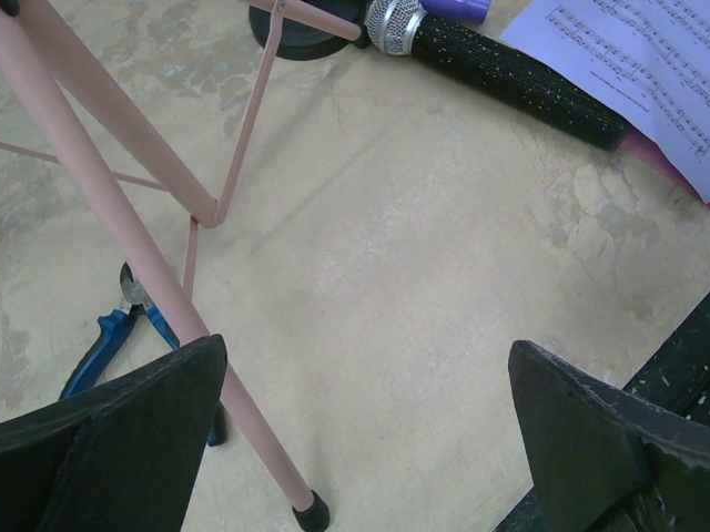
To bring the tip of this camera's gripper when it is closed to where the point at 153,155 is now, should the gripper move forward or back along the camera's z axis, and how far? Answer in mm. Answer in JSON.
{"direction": "forward", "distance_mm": 128}

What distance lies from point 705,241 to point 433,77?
10.19 inches

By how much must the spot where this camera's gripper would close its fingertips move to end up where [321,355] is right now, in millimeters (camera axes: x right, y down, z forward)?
(-28, 40, 202)

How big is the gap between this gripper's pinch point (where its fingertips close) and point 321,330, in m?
0.211

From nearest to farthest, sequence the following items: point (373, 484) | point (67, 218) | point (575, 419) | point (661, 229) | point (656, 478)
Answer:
1. point (656, 478)
2. point (575, 419)
3. point (373, 484)
4. point (661, 229)
5. point (67, 218)

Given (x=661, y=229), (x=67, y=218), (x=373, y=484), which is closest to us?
(x=373, y=484)

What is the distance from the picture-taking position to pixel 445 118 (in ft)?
1.332

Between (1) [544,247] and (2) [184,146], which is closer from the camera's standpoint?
(1) [544,247]

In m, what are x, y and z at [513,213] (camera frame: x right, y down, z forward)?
(0.125, -0.042, 0.369)

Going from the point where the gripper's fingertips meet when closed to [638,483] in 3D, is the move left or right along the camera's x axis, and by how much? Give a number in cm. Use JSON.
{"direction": "right", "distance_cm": 3.9}

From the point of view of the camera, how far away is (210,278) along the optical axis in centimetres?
38.0

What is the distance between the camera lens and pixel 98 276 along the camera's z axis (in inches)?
15.45

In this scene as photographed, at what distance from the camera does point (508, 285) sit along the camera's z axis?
1.149ft

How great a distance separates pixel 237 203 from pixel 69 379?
0.176m

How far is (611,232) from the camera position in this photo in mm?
355

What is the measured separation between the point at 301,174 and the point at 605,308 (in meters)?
0.260

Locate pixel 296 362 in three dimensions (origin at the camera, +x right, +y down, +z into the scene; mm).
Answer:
(-41, 70, 350)

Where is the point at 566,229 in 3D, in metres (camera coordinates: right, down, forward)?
(0.164, -0.028, 0.360)

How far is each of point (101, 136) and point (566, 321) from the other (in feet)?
1.382

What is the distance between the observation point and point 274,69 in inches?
17.51

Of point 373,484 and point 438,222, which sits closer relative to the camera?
point 373,484

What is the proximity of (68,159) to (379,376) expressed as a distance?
0.232m

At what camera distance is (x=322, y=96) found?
16.87 inches

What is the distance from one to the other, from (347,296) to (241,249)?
0.310 feet

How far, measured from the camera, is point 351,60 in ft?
1.438

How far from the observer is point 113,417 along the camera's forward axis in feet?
0.296
